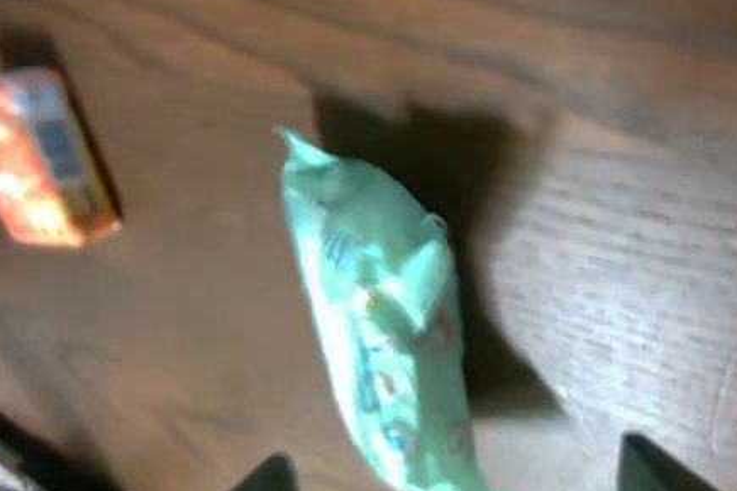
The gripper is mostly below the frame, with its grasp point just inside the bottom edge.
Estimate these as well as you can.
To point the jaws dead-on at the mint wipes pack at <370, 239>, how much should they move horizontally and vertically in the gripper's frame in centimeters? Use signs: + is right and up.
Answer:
-1.8, 2.6
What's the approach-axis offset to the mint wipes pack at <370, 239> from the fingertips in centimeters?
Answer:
5.6
